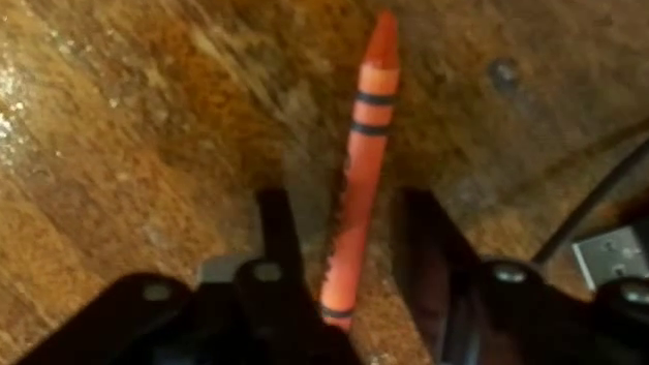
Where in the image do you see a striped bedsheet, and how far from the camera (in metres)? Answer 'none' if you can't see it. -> none
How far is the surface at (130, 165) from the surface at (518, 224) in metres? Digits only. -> 0.089
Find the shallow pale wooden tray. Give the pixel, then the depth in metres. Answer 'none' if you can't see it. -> none
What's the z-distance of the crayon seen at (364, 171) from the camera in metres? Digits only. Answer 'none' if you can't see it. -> 0.164
